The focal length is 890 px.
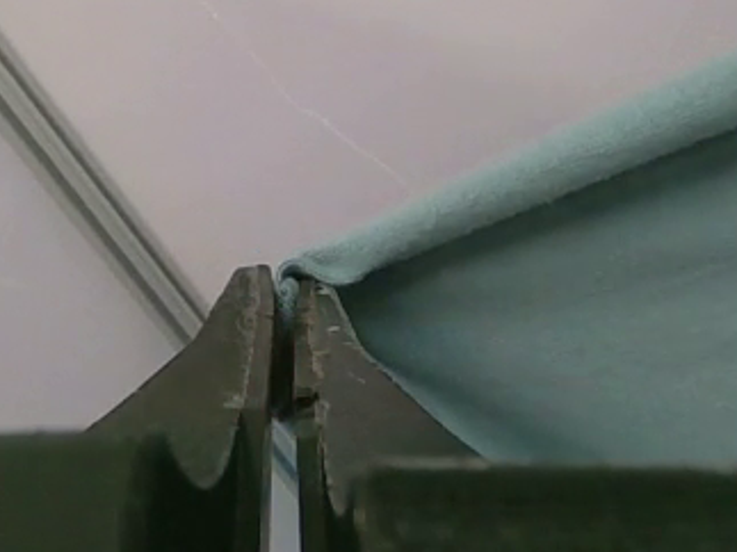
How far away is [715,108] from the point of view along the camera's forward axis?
13.2 centimetres

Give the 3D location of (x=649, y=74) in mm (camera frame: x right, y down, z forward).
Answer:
(180, -131, 577)

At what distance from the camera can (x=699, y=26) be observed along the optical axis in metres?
0.557

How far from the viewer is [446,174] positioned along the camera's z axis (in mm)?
628

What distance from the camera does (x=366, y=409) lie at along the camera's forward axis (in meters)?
0.093

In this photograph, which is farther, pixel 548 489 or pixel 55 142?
pixel 55 142

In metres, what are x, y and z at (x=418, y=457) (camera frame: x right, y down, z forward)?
(0.004, 0.016, 0.081)

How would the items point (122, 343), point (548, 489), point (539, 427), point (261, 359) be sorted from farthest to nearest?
point (122, 343) → point (539, 427) → point (261, 359) → point (548, 489)

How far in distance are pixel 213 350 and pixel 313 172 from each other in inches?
20.83

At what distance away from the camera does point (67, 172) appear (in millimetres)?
624

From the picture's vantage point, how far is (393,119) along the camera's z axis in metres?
0.607

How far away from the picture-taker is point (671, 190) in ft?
0.483

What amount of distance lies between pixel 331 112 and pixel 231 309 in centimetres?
49.3

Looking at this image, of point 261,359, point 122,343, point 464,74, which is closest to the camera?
point 261,359

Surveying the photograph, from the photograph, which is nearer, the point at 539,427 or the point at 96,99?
the point at 539,427

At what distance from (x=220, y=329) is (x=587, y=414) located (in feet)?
0.303

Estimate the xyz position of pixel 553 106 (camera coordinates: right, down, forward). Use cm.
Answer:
(12.2, -11.4, 59.4)

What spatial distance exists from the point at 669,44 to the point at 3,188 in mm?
449

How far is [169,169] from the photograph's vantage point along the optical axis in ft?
2.097

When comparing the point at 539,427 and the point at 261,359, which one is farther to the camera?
the point at 539,427

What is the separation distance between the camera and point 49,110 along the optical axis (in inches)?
24.53

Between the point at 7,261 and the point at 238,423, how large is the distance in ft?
1.755
